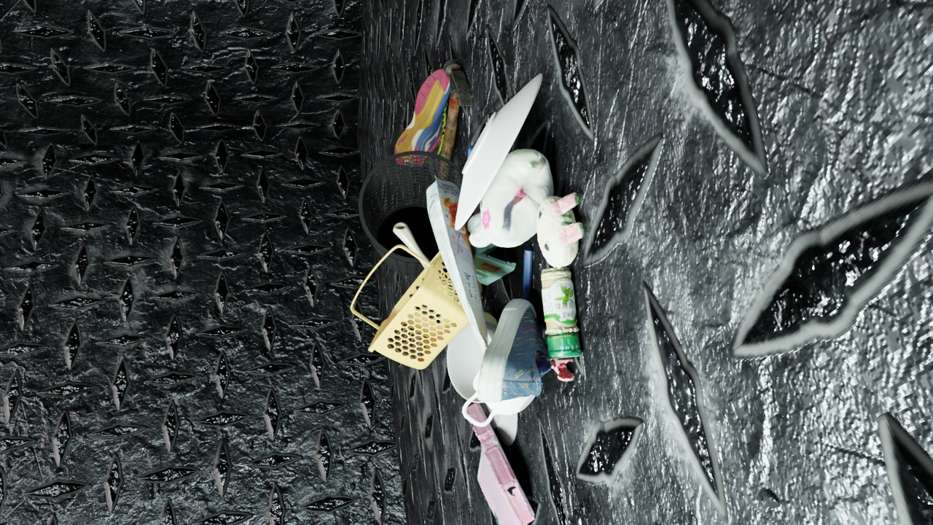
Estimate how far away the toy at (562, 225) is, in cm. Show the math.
Edges: (553, 196), (562, 267)
Real size parallel to the image plane: about 8.7 cm
Apparent size = sqrt((562 - 553)^2 + (267 - 196)^2) = 72 px
Focal length: about 670 px
Depth = focal length * real size / apparent size = 670 * 8.7 / 72 = 81.0 cm
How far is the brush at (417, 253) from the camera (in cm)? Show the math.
Edges: (396, 223), (490, 323)
Real size parallel to the image plane: about 24.2 cm
Apparent size = sqrt((490 - 396)^2 + (323 - 223)^2) = 137 px
Depth = focal length * real size / apparent size = 670 * 24.2 / 137 = 118.4 cm
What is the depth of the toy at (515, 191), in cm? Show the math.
Edges: (537, 151), (479, 247)
Real size parallel to the image plane: about 15.2 cm
Apparent size = sqrt((537 - 479)^2 + (247 - 151)^2) = 112 px
Depth = focal length * real size / apparent size = 670 * 15.2 / 112 = 90.9 cm
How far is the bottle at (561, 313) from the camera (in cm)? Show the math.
Edges: (554, 268), (565, 359)
Real size parallel to the image plane: about 11.1 cm
Apparent size = sqrt((565 - 554)^2 + (359 - 268)^2) = 92 px
Depth = focal length * real size / apparent size = 670 * 11.1 / 92 = 80.8 cm
